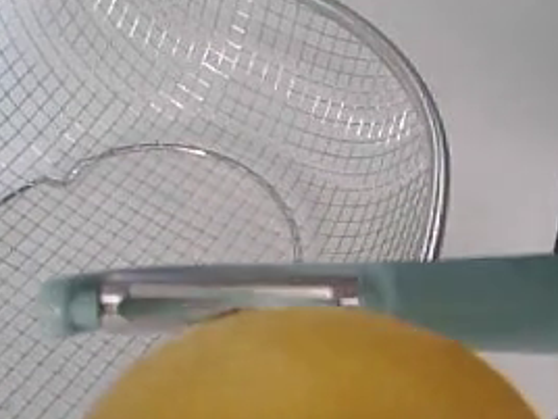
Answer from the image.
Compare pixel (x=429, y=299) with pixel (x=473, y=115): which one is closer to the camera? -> pixel (x=429, y=299)
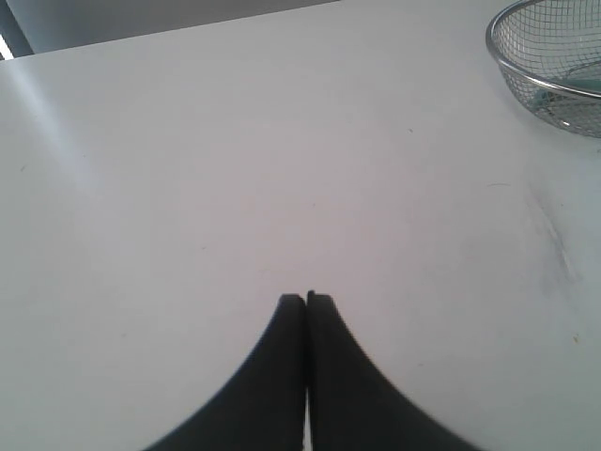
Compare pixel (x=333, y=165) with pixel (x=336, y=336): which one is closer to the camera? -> pixel (x=336, y=336)
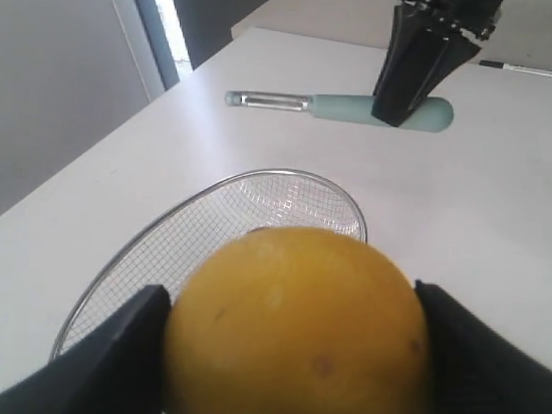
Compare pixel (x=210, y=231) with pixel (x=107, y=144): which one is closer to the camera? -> pixel (x=210, y=231)
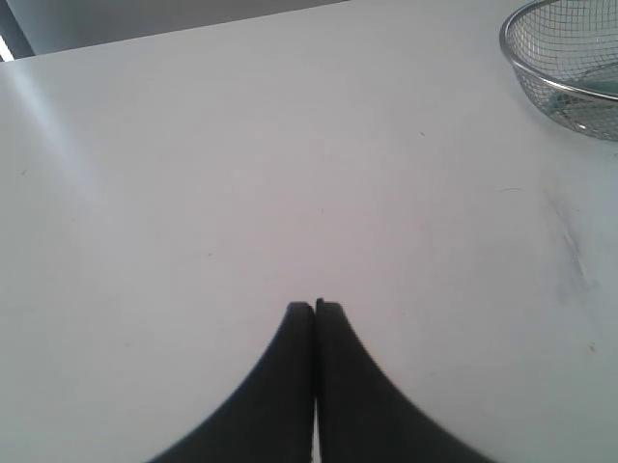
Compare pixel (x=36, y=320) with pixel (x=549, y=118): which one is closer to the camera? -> pixel (x=36, y=320)
